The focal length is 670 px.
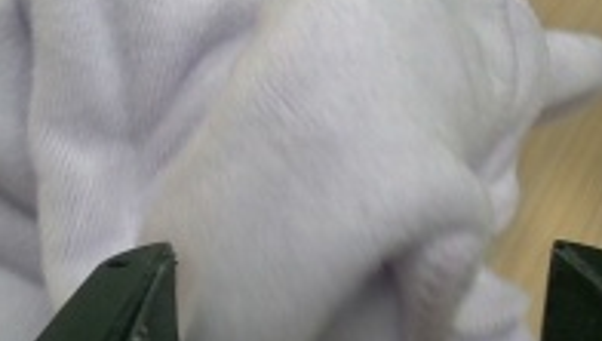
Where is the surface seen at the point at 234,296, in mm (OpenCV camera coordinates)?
(-10, 19, 99)

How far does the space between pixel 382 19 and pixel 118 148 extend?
87 mm

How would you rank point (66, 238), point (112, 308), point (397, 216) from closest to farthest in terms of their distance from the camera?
point (112, 308)
point (397, 216)
point (66, 238)

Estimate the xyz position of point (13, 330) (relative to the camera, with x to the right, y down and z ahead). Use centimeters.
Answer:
(-7.3, 4.1, 16.5)

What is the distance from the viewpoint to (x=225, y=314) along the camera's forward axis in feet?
0.325

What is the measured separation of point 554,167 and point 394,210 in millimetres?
220

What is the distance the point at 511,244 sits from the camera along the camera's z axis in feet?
0.835

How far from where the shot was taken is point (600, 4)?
39.6cm

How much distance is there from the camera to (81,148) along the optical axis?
0.168 m

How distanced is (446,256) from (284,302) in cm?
2.5

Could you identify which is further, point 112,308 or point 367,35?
point 367,35

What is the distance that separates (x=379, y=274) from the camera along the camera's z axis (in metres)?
0.098

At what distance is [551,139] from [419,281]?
0.228m

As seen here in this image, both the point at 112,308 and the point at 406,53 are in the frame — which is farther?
the point at 406,53

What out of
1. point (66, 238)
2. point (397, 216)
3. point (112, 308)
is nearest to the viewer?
point (112, 308)

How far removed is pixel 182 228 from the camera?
0.344 ft

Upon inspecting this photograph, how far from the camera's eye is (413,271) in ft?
0.322

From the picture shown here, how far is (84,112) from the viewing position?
16.9 centimetres

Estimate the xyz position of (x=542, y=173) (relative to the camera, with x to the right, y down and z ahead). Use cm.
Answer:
(10.3, 0.2, 28.6)

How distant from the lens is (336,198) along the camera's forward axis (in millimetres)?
96

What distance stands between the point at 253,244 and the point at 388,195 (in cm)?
2.1

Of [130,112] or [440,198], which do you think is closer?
[440,198]

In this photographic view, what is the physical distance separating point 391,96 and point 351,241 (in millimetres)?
24
